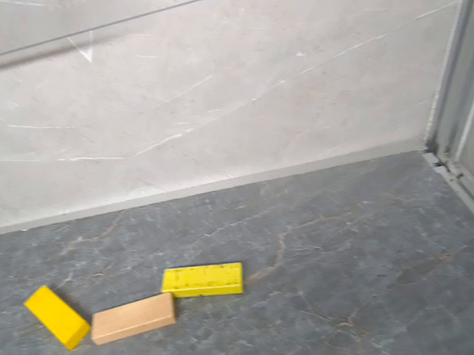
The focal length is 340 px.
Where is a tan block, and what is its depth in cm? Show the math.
Position in the image: (134, 319)
Endpoints: (92, 331), (174, 306)
Size in pixels = √((174 − 92)² + (331 − 306)²) = 86 px
Real size ≈ 9.1 cm
Depth = focal length × real size / size in pixels = 340 × 9.1 / 86 = 36.0 cm
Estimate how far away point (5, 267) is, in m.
0.484
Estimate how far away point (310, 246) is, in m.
0.400
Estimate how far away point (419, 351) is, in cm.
30.1
